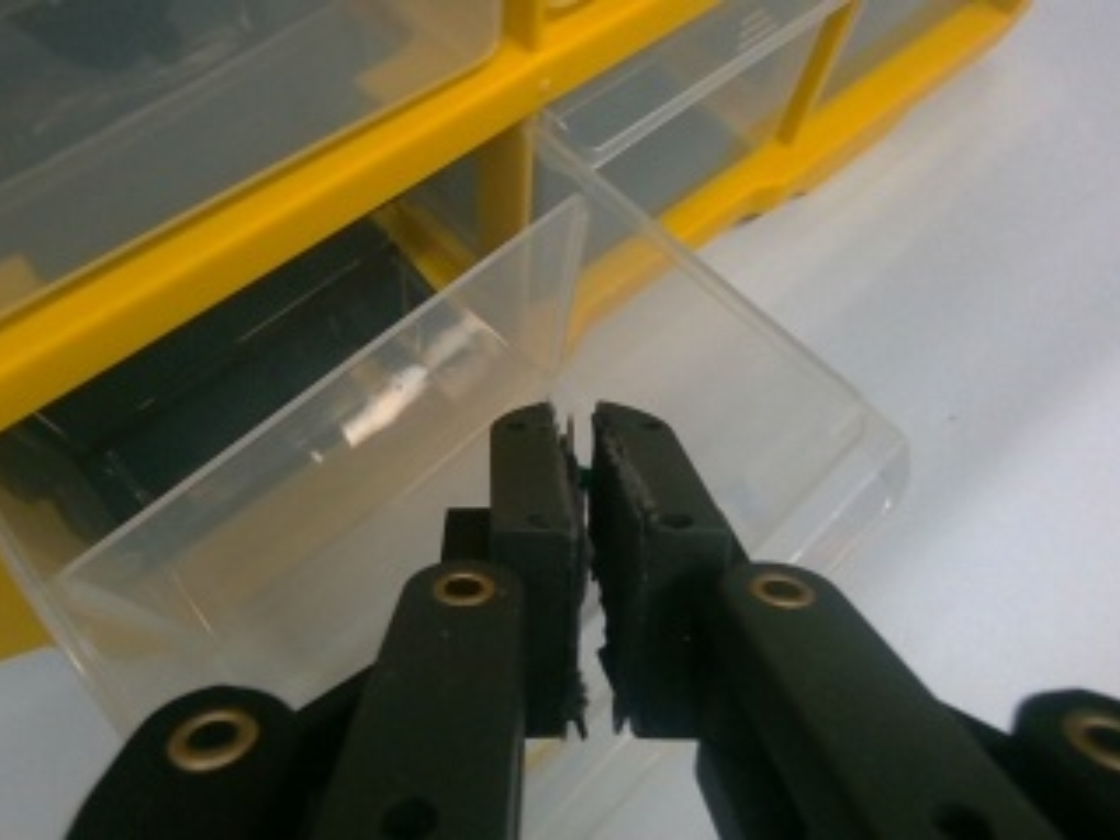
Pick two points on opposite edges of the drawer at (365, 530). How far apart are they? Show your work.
True size ≈ 12.0 cm
Edges: (94, 694), (742, 304)
Size in pixels = √((742 − 94)² + (694 − 304)²) = 756 px
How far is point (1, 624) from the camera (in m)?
0.139
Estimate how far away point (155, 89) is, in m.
0.102
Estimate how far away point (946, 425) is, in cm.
24.3
